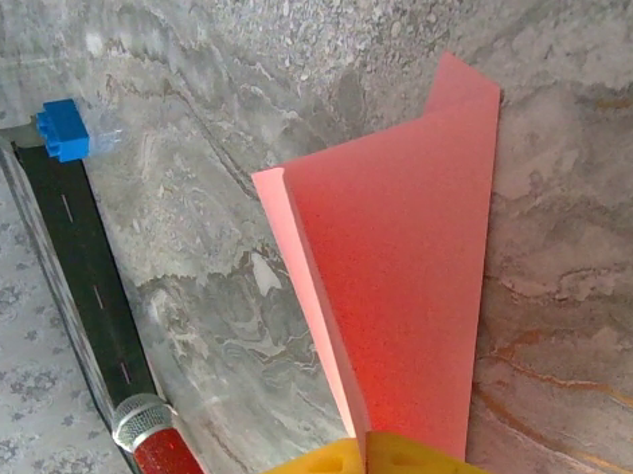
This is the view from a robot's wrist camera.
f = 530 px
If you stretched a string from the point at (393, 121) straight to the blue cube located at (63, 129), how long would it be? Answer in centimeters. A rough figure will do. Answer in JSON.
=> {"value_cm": 33}
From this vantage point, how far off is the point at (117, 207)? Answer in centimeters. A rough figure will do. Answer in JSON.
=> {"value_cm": 39}
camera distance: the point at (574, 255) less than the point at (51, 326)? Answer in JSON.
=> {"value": true}
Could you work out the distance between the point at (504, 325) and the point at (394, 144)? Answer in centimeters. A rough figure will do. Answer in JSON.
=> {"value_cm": 5}
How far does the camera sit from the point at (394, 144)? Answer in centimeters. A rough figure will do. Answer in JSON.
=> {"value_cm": 10}
